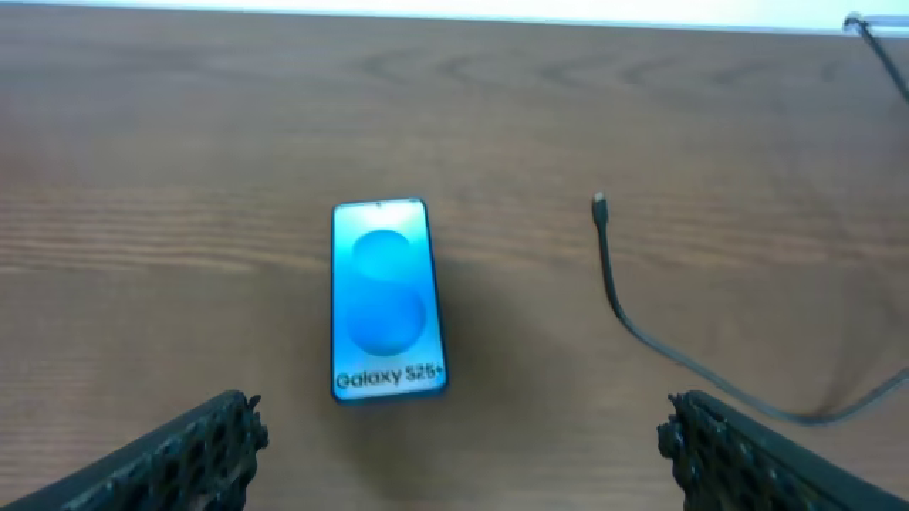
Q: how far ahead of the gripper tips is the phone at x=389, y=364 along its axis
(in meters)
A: 0.167 m
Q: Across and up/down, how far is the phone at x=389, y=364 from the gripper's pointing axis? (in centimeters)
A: 4.4 cm to the left, 12.2 cm down
